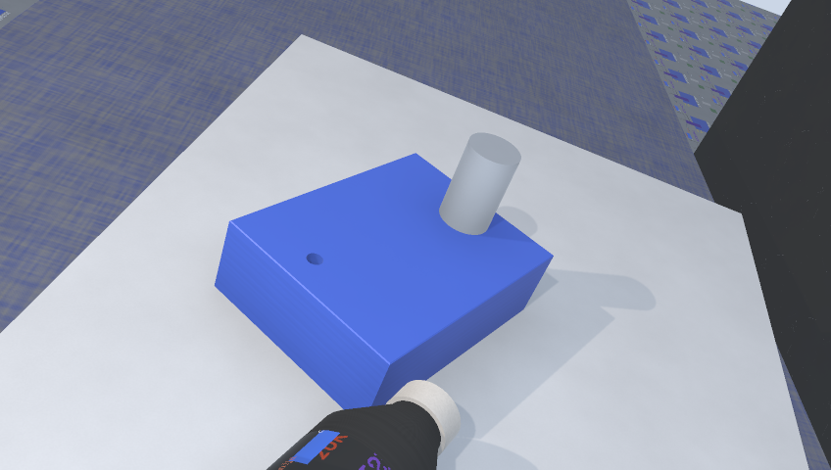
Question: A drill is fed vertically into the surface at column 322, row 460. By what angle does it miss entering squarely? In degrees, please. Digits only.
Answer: 22

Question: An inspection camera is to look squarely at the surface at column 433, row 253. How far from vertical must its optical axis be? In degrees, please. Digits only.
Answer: 0

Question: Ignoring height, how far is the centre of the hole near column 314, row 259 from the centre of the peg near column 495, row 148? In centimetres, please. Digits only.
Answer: 10.0

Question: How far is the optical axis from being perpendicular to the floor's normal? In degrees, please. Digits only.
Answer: 35

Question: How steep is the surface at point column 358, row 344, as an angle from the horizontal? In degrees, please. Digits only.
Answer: 89

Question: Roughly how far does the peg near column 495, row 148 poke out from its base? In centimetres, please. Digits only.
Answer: 4.6

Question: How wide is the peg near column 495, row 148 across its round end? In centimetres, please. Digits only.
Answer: 2.9

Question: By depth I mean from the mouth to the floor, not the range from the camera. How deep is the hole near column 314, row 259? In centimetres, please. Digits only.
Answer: 0.6

